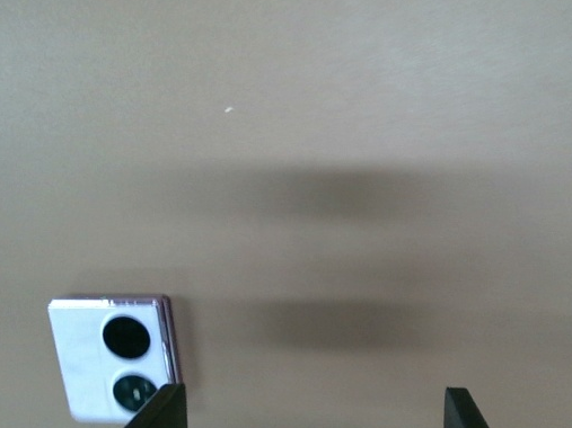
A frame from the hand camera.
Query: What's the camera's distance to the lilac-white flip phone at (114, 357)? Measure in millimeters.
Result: Roughly 276 mm
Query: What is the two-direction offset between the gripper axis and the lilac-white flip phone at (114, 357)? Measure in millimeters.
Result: 136 mm to the left / 28 mm down
